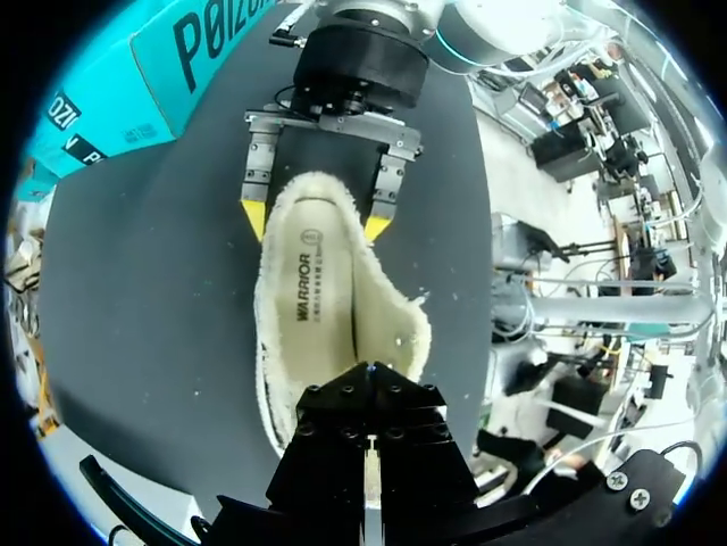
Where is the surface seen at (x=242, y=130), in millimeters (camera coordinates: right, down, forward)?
(-132, -153, 186)

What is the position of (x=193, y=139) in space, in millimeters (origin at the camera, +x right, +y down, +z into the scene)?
(-184, -146, 166)

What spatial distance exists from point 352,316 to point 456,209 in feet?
0.60

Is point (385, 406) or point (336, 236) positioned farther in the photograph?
point (336, 236)

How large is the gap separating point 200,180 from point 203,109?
0.326 ft

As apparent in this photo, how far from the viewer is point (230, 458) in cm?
15.9

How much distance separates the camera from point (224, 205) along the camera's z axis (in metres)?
0.18

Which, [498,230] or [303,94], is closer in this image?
[303,94]

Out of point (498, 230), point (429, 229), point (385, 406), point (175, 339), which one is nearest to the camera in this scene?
point (385, 406)

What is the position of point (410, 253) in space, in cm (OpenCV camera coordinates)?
(4.1, -2.7, 24.1)

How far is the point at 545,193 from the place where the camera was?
166.4cm

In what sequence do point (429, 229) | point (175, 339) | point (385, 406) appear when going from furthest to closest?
1. point (429, 229)
2. point (175, 339)
3. point (385, 406)

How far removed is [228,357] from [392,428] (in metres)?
0.17

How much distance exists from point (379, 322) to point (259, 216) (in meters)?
0.12

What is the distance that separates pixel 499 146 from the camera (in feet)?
4.71

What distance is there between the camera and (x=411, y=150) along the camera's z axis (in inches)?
6.43

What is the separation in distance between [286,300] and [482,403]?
28.2cm

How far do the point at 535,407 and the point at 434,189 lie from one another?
2.14m

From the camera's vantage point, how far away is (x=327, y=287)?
18.2 cm

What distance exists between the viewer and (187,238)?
0.547 feet

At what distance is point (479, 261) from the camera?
0.912 feet

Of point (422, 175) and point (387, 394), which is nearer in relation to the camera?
point (387, 394)

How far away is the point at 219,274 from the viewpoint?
0.18 meters
